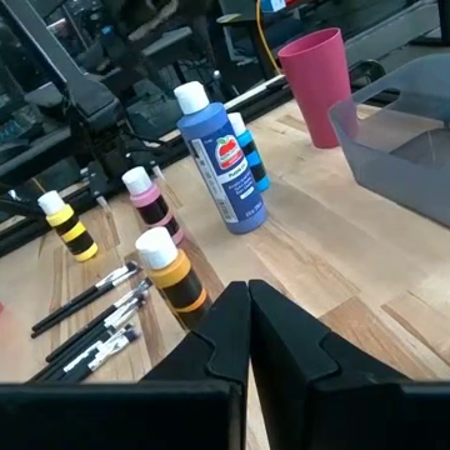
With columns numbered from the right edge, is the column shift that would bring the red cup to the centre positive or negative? positive
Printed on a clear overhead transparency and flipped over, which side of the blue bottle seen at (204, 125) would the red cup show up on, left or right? left
